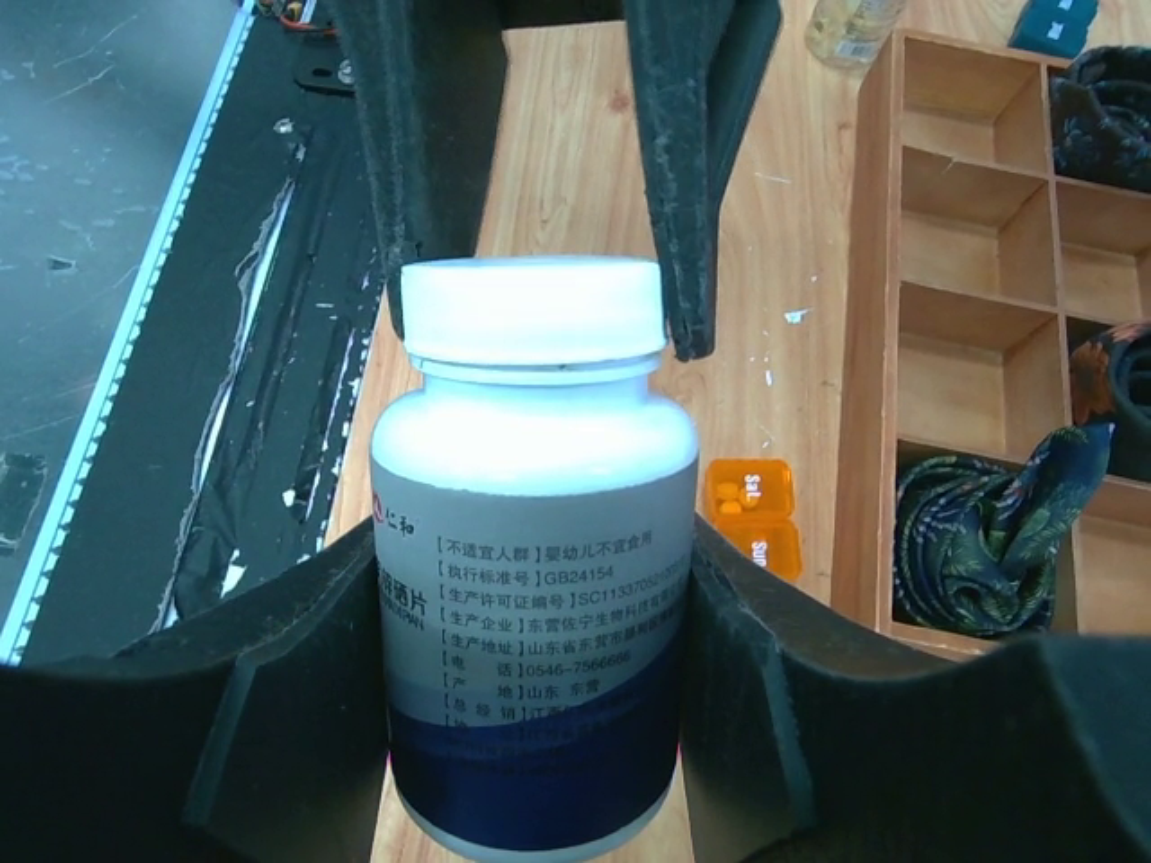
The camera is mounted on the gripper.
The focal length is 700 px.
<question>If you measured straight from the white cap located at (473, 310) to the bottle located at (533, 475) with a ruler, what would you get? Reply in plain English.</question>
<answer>My estimate is 2.2 cm.</answer>
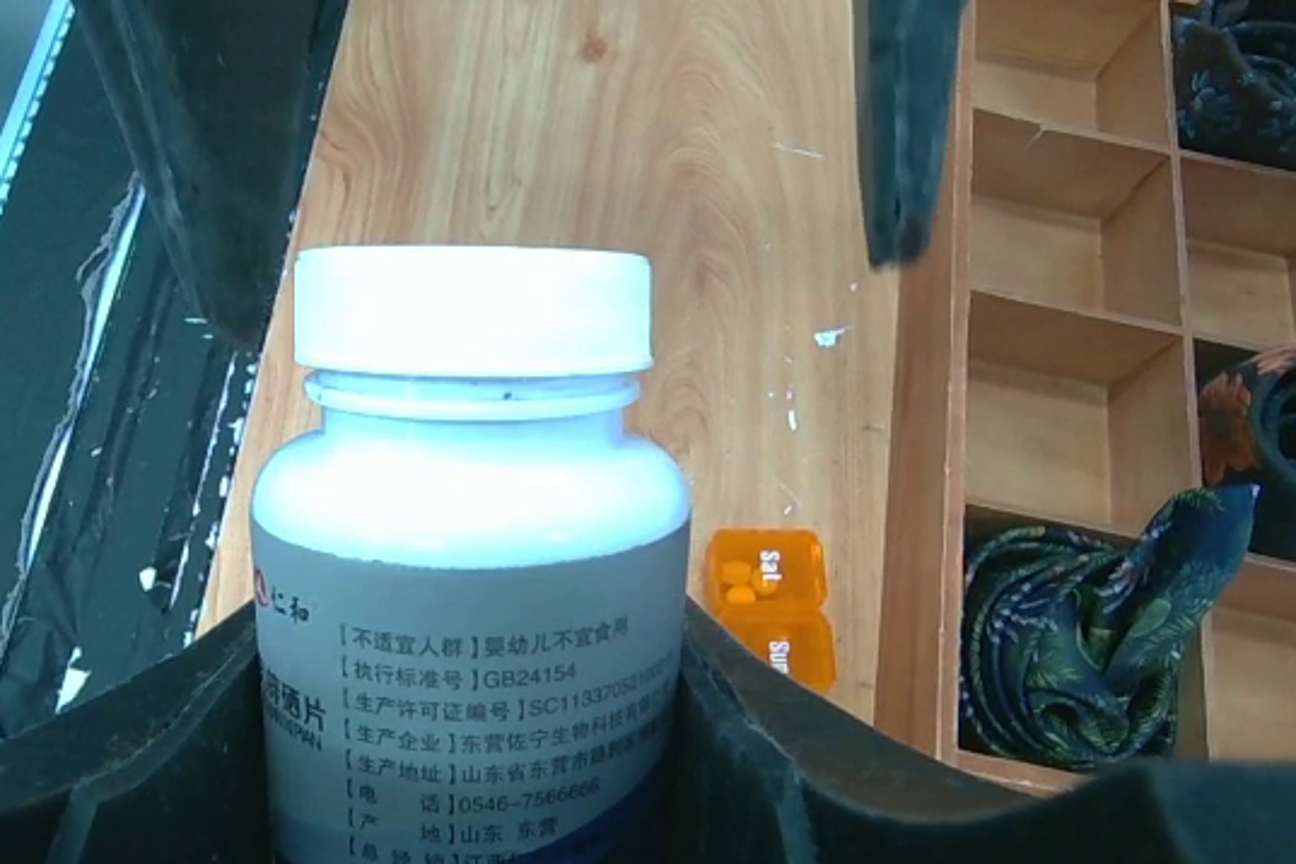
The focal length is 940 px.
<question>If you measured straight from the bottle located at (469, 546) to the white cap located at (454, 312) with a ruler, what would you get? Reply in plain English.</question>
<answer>My estimate is 2.2 cm.</answer>
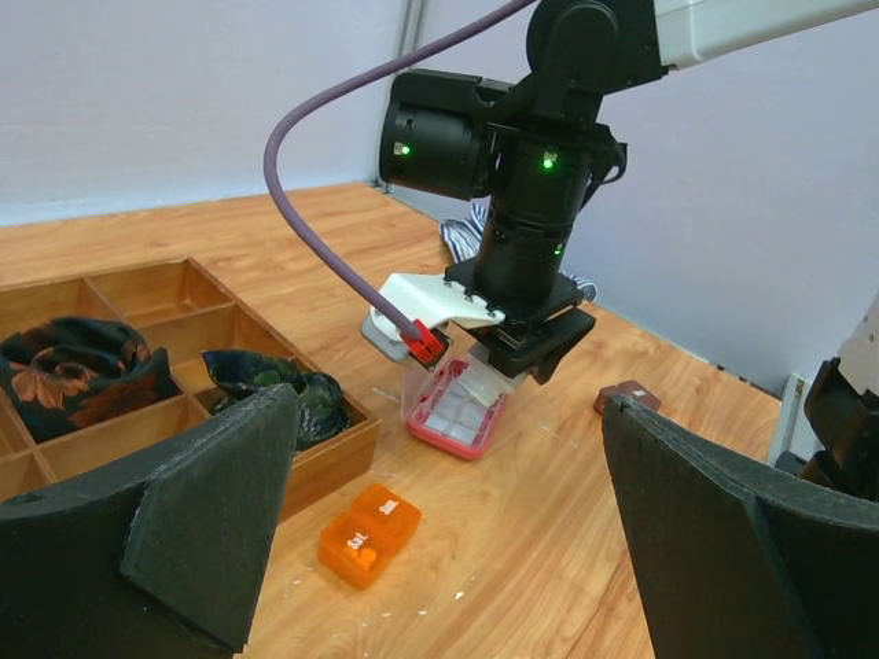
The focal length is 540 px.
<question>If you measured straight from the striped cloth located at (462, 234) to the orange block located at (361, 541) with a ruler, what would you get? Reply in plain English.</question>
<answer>My estimate is 53.9 cm.</answer>
